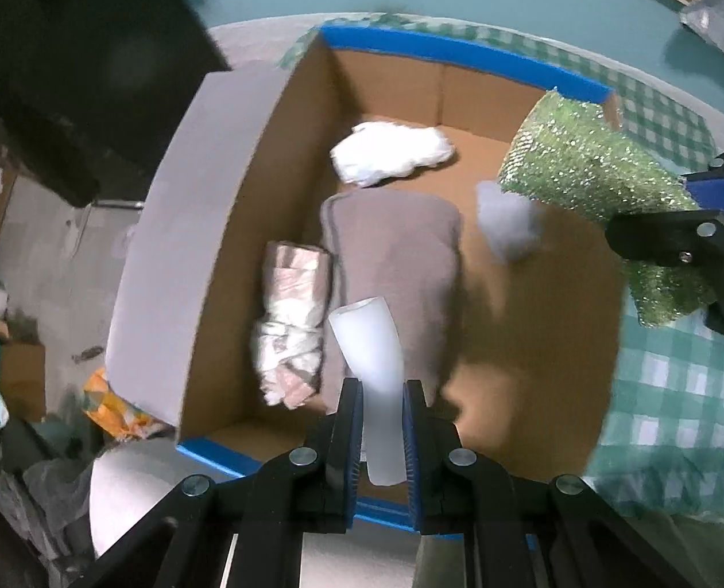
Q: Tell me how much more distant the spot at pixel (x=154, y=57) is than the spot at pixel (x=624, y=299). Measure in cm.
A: 43.6
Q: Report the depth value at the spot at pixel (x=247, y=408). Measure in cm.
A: 25.0
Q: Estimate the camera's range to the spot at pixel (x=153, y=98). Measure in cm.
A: 63.7
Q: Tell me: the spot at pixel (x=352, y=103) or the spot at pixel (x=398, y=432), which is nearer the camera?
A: spot at pixel (x=398, y=432)
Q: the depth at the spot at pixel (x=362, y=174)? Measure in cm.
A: 26.3
